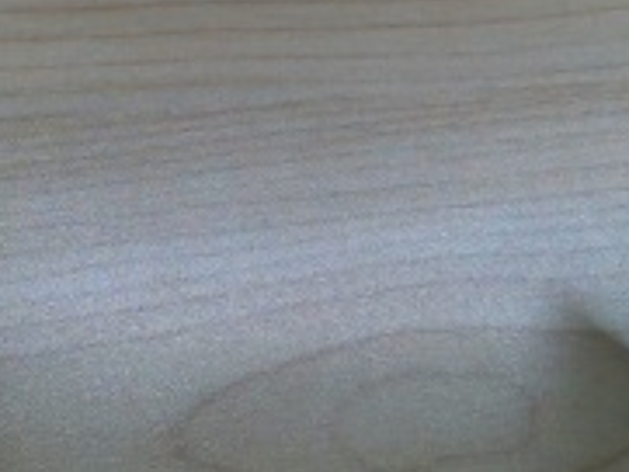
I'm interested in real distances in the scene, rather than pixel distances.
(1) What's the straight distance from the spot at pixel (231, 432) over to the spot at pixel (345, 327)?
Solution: 0.8 in
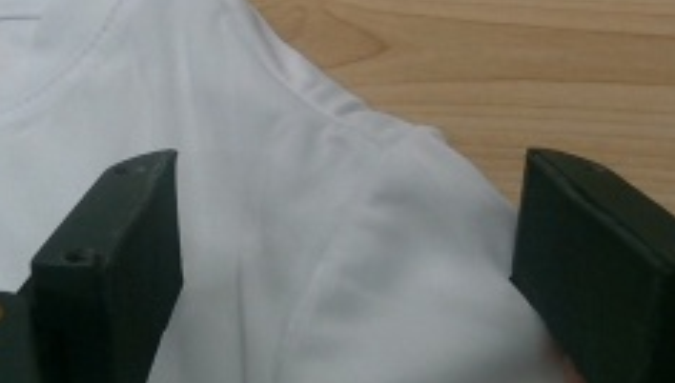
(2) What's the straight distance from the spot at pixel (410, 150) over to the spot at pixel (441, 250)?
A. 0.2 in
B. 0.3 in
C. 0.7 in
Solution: C.
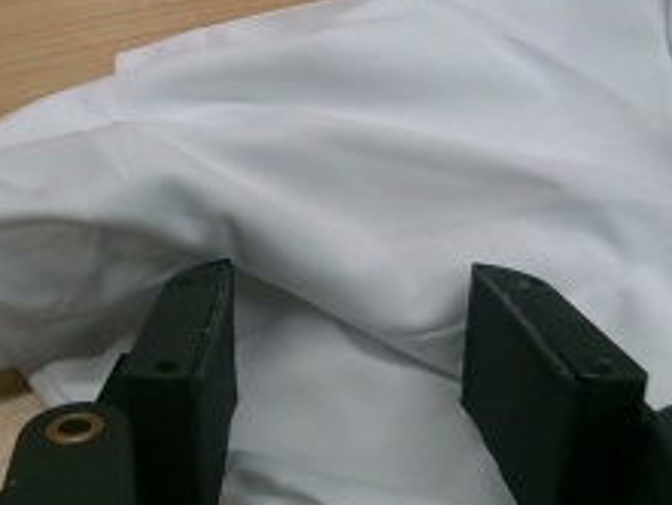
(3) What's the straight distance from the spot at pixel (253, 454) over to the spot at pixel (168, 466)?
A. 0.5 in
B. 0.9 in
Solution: B.
